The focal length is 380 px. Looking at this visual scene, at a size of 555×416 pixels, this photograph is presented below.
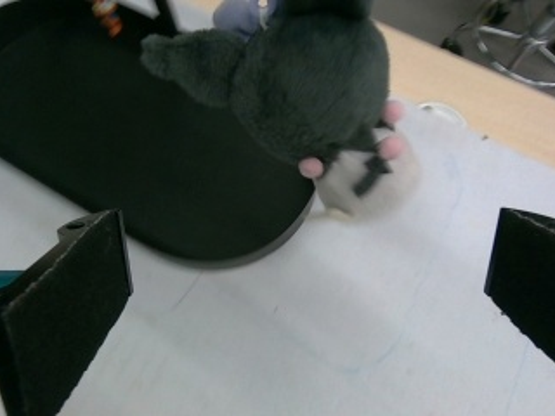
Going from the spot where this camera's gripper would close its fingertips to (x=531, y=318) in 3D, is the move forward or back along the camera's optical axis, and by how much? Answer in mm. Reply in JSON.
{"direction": "back", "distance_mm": 32}

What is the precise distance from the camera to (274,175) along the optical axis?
274mm

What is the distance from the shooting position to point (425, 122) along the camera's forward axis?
29.4 centimetres

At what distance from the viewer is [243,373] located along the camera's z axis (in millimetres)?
229

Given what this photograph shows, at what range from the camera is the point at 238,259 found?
0.239 metres

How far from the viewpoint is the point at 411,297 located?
24.7cm

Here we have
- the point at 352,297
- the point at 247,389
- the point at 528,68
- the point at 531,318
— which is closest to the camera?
the point at 531,318

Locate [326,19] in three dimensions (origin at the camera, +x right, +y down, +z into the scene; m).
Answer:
(0.020, -0.077, 0.153)

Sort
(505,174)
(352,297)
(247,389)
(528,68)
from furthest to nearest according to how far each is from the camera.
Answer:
(528,68) → (505,174) → (352,297) → (247,389)

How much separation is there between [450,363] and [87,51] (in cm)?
36.0

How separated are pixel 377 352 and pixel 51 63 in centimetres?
33.7

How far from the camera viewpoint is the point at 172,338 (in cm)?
23.6

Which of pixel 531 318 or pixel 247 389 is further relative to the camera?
pixel 247 389

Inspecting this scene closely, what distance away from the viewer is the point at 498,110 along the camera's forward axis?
1.061ft

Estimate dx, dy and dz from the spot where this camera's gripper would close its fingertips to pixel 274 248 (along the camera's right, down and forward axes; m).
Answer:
(-0.007, 0.021, 0.140)

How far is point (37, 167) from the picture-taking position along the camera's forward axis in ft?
0.904

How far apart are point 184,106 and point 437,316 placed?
0.236 m

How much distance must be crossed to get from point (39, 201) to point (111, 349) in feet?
0.396

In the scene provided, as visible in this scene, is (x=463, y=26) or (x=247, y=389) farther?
(x=463, y=26)

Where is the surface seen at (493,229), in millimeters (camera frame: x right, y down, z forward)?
(149, 15, 264)

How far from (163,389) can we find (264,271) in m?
0.094

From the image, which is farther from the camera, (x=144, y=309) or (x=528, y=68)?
(x=528, y=68)

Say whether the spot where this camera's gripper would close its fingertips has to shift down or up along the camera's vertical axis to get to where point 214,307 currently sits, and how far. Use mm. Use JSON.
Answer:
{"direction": "down", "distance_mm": 58}

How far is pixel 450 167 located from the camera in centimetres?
28.1

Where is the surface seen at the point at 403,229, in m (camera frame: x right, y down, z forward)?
(0.087, 0.015, 0.263)

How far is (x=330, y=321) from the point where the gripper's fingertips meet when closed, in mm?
147

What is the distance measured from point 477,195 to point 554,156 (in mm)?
93
